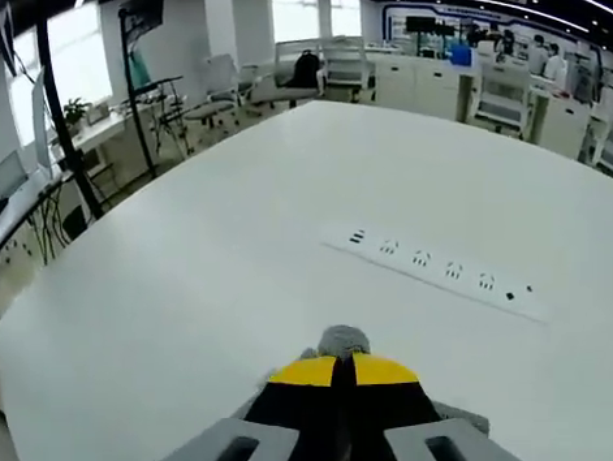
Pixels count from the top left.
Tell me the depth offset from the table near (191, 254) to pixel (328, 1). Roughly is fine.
~432 centimetres

